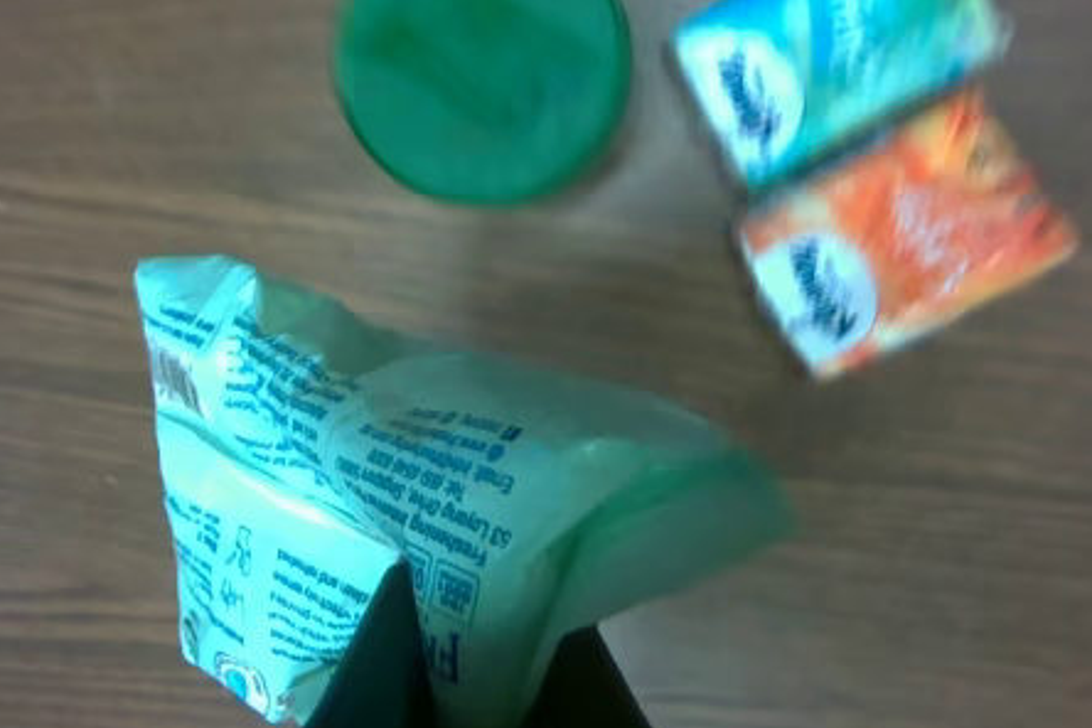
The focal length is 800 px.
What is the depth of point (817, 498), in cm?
25.9
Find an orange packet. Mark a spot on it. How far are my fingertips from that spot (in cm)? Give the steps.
Where the fingertips would meet: pixel (503, 612), depth: about 9.5 cm
Orange packet: pixel (923, 227), depth: about 21.2 cm
Ahead = object depth - fingertip depth = 21.2 - 9.5 = 11.7 cm
Right of the fingertips: about 11.2 cm
Down from the fingertips: about -5.9 cm
Total distance = sqrt(ahead^2 + right^2 + down^2) = sqrt(11.7^2 + 11.2^2 + (-5.9)^2) = 17.2 cm
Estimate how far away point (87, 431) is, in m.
0.31
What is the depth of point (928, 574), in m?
0.26
